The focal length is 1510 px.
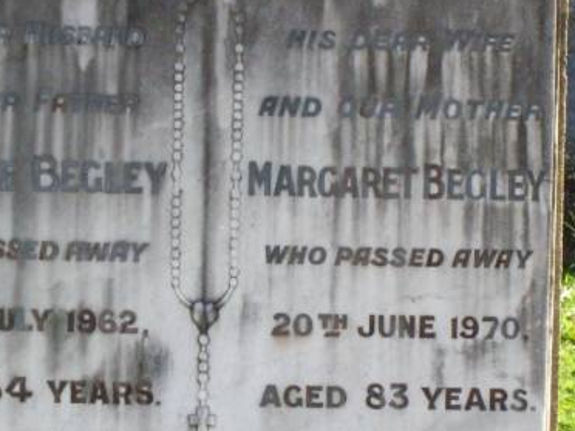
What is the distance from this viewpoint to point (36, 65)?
3349 millimetres

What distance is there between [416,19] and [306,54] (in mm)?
255

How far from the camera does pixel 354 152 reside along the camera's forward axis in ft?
11.0

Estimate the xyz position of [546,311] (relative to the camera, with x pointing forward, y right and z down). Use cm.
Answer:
(343, 59, 22)

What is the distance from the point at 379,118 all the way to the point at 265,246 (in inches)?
15.1

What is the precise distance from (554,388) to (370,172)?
0.67m

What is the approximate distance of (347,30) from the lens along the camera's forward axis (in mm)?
3352

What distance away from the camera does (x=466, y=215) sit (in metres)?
3.39

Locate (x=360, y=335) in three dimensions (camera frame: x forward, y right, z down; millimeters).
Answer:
(3416, 166, 273)

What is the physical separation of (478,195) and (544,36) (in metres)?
0.38

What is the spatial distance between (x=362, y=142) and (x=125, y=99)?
0.54m

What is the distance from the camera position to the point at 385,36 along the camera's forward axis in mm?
3358

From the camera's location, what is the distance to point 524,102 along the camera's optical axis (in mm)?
3364

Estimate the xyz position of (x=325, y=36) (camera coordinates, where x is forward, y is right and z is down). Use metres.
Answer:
(3.35, 0.08, -0.40)

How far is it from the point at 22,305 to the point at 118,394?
0.98ft

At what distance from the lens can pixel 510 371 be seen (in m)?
3.43

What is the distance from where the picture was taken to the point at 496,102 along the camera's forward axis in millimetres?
3367

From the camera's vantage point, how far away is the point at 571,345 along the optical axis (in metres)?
5.59
